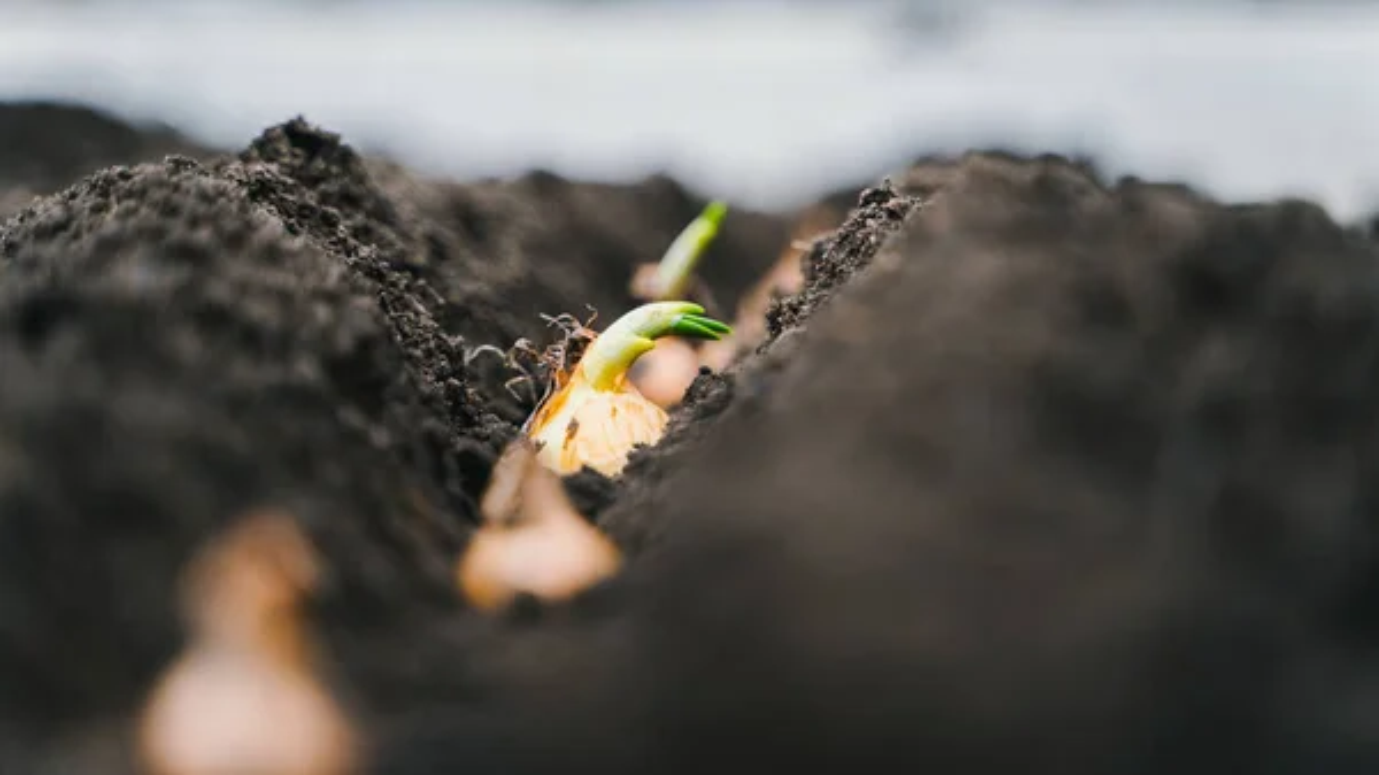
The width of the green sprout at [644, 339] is 8 millimetres.
